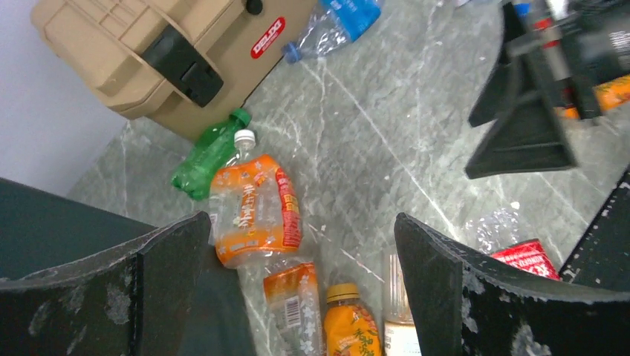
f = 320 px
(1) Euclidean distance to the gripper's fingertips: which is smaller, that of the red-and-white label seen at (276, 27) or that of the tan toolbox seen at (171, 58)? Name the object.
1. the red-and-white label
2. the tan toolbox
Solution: 2
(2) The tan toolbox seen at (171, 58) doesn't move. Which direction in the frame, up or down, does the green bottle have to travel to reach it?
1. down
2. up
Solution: 2
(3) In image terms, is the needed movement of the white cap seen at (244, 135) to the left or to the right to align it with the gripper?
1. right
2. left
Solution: 1
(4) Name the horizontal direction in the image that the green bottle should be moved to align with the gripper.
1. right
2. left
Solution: 1
